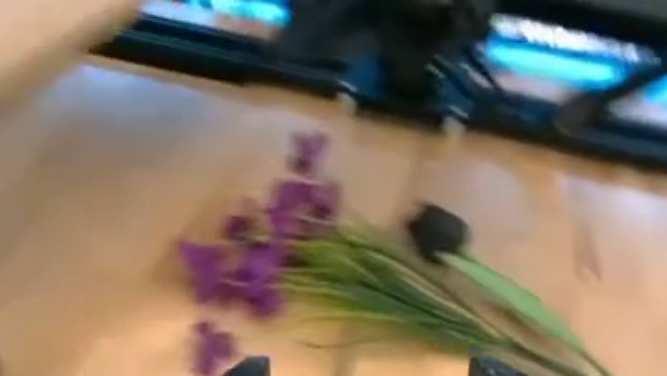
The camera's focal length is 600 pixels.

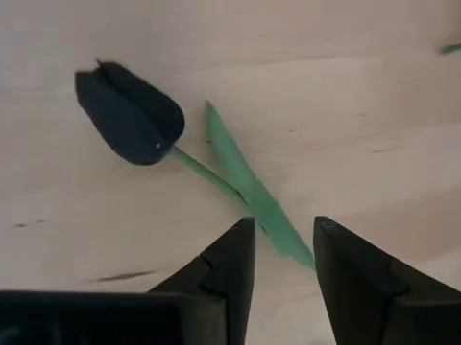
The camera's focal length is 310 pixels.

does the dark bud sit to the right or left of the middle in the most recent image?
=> left
